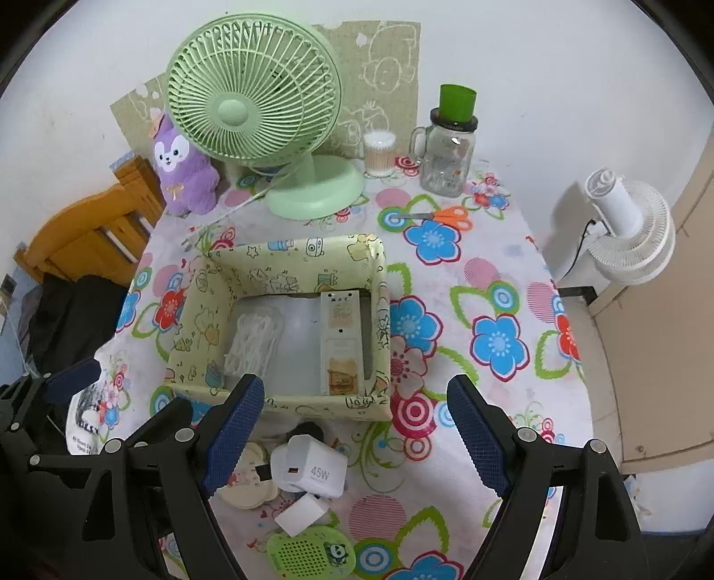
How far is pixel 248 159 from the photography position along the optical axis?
0.946ft

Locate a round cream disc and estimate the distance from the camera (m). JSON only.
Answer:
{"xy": [248, 483], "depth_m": 0.230}

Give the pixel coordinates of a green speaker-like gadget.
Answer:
(312, 553)

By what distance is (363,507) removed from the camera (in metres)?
0.222

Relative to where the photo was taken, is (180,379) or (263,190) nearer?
(180,379)

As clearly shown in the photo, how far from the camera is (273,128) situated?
23.9cm

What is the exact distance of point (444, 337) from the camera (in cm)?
30.5

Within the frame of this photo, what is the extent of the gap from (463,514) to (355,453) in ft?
0.451

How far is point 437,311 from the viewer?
32.1 cm

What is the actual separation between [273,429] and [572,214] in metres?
0.916

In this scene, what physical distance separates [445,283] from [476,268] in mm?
54

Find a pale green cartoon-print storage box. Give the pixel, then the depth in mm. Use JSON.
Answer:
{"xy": [277, 403], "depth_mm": 187}

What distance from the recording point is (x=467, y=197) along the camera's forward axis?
1.380 feet

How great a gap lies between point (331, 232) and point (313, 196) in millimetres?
76

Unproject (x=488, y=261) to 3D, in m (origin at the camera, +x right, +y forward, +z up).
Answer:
(0.188, 0.352, 0.062)

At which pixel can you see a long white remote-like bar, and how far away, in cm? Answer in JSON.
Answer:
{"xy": [341, 338], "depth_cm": 28.3}

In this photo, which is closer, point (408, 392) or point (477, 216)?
point (408, 392)

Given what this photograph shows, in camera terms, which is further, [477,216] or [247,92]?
[477,216]

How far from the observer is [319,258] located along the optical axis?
270 mm

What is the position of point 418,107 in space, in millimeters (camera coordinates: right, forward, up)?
(117, 400, 364)

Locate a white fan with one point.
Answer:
(625, 232)

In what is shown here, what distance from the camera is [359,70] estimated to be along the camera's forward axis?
33.6 cm

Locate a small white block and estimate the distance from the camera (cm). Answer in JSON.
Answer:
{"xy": [301, 512], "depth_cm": 19.3}
